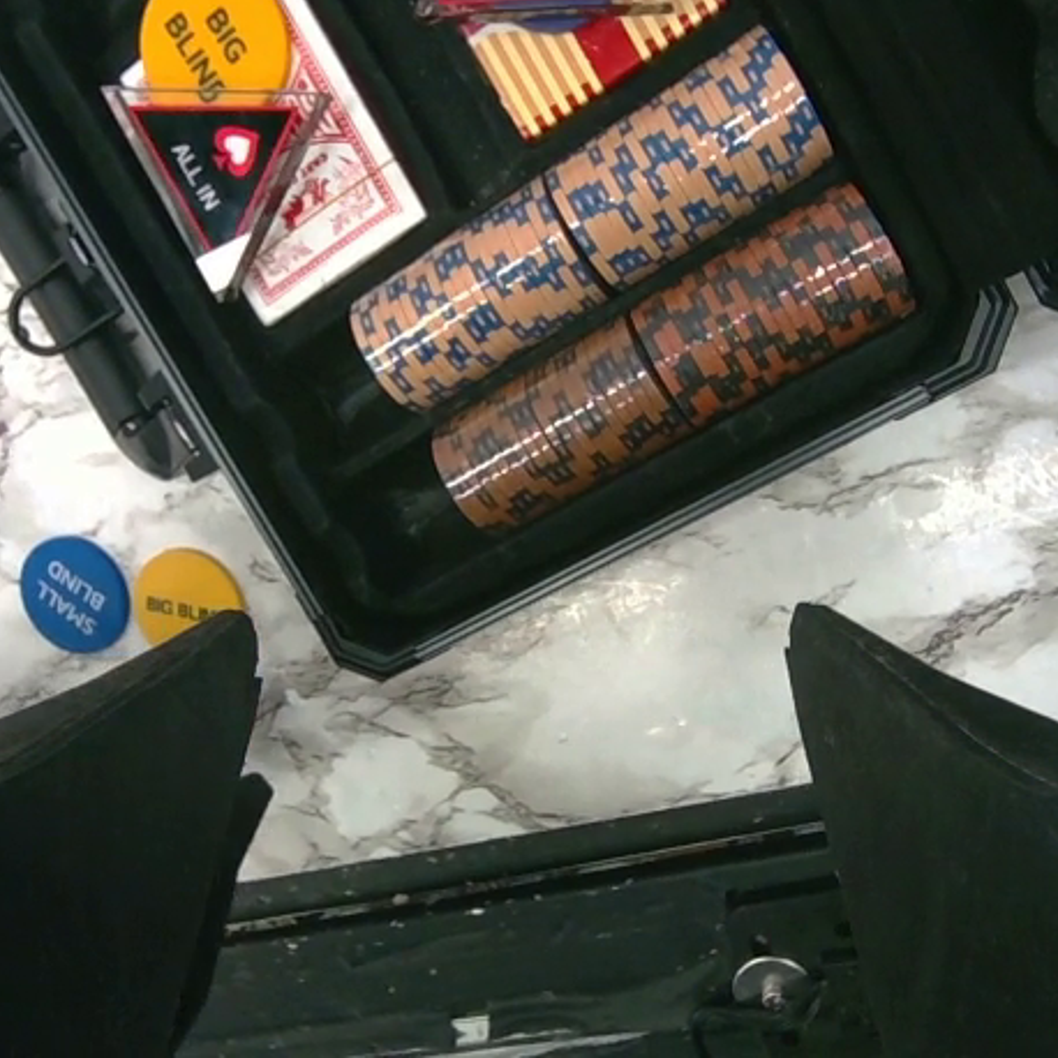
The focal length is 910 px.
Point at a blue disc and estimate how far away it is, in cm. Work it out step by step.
Position in the image: (75, 590)
Endpoints: (75, 537), (75, 652)
Size in the image = 652 - 537 = 115 px
Real size ~ 4.8 cm
Depth = focal length * real size / size in the image = 910 * 4.8 / 115 = 38.0 cm
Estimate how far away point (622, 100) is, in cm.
24.9
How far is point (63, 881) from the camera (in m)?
0.089
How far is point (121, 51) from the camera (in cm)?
28.2
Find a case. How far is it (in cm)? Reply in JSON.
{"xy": [911, 58], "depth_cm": 20.0}
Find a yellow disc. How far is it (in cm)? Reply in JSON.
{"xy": [183, 585], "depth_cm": 34.6}
